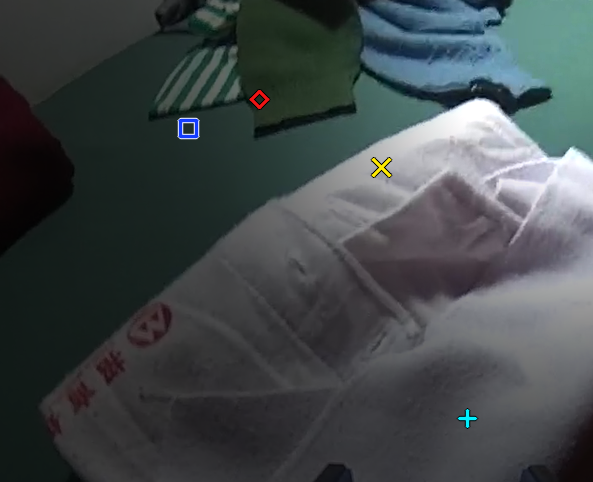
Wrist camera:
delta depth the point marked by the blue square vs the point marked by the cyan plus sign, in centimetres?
27.3cm
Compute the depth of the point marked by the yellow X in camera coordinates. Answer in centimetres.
26.1cm
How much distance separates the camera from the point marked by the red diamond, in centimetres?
44.2cm
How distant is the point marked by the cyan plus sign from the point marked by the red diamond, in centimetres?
31.5cm
